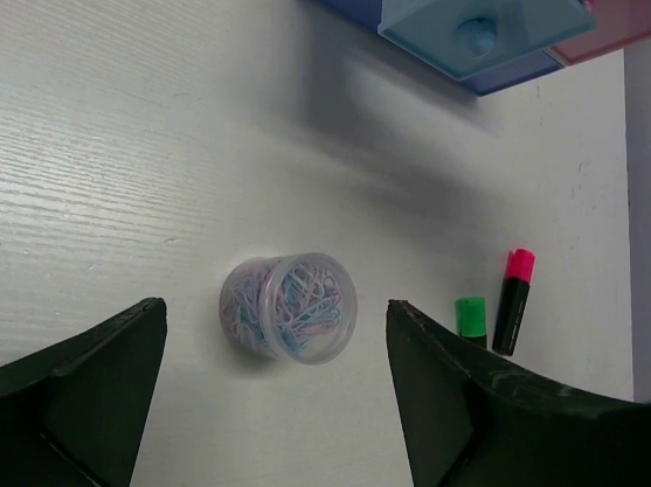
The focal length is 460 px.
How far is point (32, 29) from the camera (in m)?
0.216
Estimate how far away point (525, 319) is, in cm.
47.1
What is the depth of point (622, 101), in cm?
68.9
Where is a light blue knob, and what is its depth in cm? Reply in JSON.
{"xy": [477, 34], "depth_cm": 22.4}
